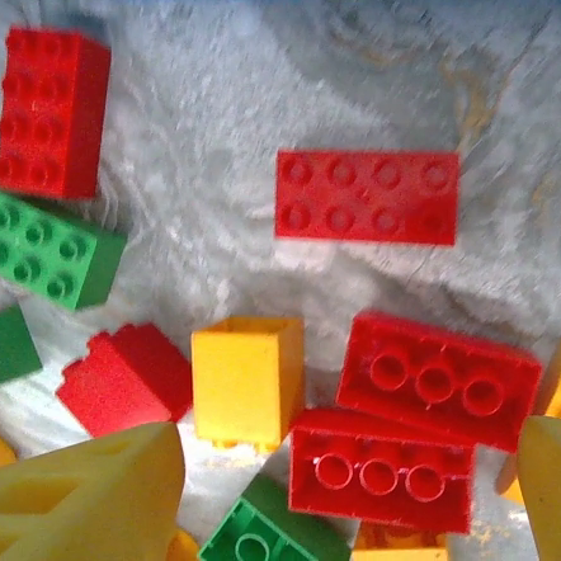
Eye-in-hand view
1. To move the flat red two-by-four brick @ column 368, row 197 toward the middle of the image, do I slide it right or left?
left
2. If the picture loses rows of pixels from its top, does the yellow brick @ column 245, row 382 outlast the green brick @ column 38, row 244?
yes
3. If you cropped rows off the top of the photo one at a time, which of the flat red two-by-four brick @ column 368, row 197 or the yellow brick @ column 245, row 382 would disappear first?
the flat red two-by-four brick
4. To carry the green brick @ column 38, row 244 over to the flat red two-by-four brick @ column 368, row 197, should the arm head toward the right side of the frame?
yes
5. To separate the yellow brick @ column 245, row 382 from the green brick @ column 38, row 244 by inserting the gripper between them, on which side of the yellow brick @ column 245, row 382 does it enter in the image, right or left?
left
